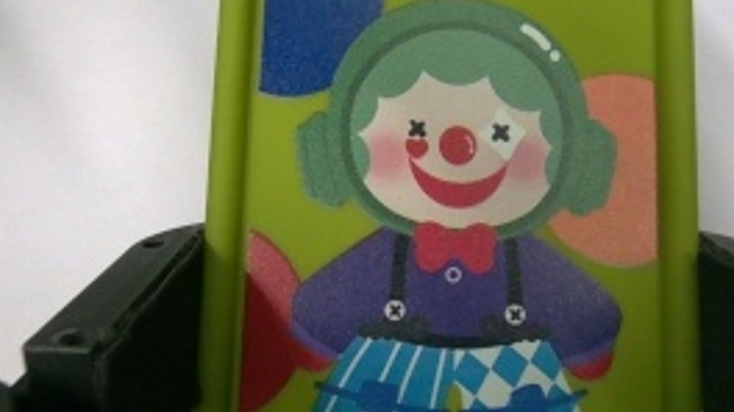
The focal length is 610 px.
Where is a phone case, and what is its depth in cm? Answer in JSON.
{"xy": [451, 360], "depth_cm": 8.4}
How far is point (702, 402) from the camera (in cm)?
8.3
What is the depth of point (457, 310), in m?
0.085
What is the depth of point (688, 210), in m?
0.084
